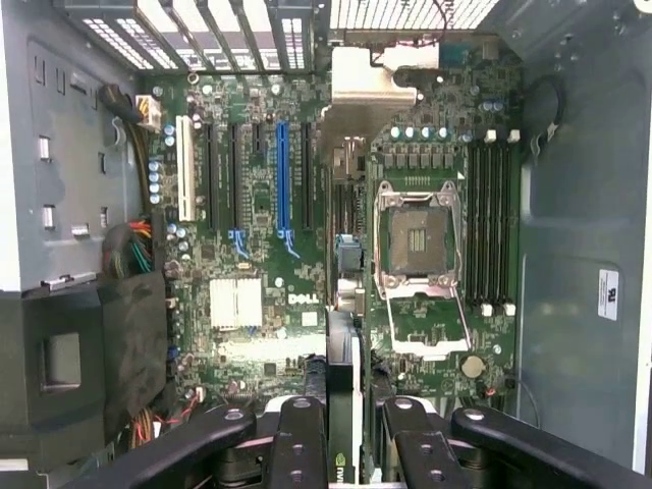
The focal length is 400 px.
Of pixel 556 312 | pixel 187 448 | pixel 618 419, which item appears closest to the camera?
pixel 187 448

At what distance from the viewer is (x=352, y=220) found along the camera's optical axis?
347 mm

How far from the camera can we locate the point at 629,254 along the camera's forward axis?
22.5 cm

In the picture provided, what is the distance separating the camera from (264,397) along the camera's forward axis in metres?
0.358

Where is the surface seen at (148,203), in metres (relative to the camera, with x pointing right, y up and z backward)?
(-0.150, 0.039, -0.340)

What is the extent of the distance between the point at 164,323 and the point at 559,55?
0.357m

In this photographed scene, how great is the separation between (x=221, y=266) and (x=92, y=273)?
105 millimetres

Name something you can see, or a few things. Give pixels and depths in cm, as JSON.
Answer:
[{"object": "gpu", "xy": [340, 367], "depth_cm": 13.5}, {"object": "motherboard", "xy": [256, 337], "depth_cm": 35.4}]

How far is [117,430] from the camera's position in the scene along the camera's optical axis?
255mm

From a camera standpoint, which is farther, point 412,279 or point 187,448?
point 412,279

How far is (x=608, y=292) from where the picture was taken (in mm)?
244

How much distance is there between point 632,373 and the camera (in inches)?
8.53

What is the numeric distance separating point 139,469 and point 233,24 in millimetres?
260

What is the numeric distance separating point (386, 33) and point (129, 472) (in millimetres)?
322

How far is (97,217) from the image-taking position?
0.277m

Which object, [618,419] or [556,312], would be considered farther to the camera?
[556,312]

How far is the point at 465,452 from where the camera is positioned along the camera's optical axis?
9.4 centimetres

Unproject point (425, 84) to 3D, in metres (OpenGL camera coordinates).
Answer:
(0.086, 0.141, -0.342)
